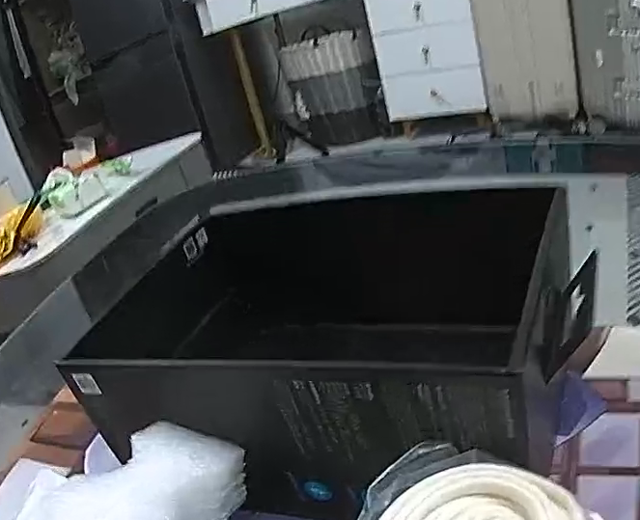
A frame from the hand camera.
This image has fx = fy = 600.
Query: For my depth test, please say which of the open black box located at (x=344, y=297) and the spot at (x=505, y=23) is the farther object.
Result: spot at (x=505, y=23)
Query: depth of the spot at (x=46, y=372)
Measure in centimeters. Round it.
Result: 45
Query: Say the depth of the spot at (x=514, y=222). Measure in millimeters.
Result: 233
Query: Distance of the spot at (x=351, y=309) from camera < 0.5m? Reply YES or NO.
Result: YES.
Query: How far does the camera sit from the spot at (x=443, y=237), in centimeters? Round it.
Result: 25
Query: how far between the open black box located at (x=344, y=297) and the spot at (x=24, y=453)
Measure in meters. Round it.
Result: 0.21
